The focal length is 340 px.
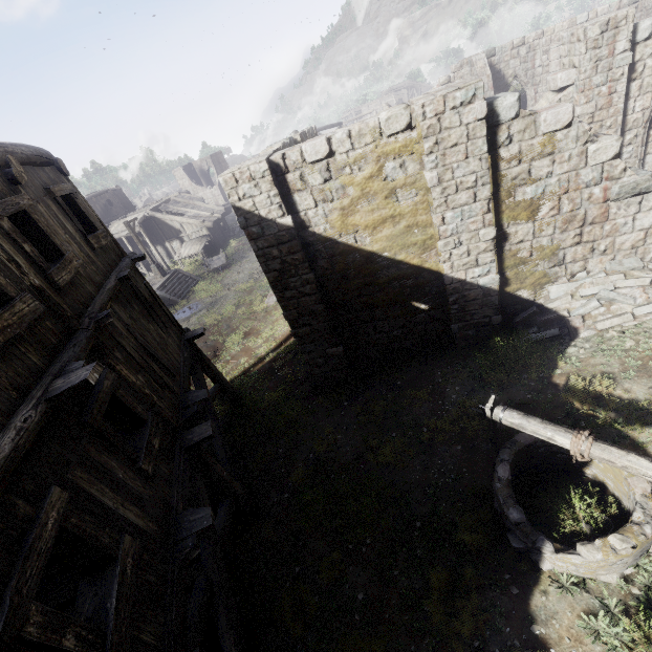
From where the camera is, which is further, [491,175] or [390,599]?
[491,175]

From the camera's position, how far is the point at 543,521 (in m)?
5.40

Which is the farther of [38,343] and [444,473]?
[444,473]

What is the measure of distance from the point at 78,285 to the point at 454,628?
27.4ft

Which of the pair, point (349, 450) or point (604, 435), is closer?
point (604, 435)

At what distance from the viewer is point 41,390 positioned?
13.3ft

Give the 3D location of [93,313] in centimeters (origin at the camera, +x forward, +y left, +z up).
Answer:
(602, 415, 22)

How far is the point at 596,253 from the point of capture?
8.57 metres

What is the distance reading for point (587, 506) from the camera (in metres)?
5.25

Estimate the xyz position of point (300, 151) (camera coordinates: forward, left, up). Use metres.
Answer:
(7.82, 0.60, 4.07)

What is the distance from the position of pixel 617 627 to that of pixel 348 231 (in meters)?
8.30

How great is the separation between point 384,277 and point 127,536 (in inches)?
306

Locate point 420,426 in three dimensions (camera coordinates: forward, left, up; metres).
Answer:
(8.74, -2.48, -2.61)

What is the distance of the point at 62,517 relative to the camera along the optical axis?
346 centimetres

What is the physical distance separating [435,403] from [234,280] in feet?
65.7

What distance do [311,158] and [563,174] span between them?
5758 mm

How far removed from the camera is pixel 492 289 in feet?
29.6

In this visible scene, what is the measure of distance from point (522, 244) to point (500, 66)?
2031 centimetres

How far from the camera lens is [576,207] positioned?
7.98 m

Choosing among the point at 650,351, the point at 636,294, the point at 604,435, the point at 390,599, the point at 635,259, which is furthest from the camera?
the point at 635,259

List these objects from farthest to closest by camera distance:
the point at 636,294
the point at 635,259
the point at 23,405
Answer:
the point at 635,259 > the point at 636,294 > the point at 23,405

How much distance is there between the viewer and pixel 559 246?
852cm

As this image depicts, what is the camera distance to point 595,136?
7.58 m
